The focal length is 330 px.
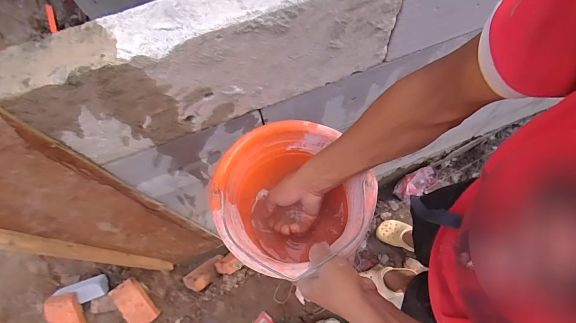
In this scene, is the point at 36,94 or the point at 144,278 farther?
the point at 144,278

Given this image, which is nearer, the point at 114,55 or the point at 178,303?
the point at 114,55

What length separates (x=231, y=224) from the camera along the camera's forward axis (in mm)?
497

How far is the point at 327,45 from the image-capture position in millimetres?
490

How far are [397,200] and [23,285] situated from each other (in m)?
1.525

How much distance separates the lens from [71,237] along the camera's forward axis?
72.2cm

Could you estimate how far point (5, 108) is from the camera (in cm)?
38.2

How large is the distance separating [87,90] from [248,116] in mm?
247

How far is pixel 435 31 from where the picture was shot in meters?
0.562

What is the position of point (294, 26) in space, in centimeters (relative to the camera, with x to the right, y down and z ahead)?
(0.9, -17.6, 43.1)

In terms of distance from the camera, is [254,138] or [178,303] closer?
[254,138]

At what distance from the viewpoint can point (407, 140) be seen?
416 millimetres

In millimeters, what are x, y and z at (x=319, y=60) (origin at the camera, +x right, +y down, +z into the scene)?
(50, -159, 515)

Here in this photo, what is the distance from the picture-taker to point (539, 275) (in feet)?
0.813

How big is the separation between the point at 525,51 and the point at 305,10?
0.255 meters

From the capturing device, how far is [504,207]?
314mm

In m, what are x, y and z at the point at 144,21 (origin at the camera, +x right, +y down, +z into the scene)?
(-0.170, -0.166, 0.399)

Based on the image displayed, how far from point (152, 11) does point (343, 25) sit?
0.813 feet

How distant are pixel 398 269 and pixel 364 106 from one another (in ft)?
2.408

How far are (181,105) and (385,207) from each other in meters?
1.086

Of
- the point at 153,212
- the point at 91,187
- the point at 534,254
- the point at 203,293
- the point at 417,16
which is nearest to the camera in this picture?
the point at 534,254

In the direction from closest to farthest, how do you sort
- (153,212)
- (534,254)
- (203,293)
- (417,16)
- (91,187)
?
(534,254), (417,16), (91,187), (153,212), (203,293)

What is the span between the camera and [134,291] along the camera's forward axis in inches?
50.60
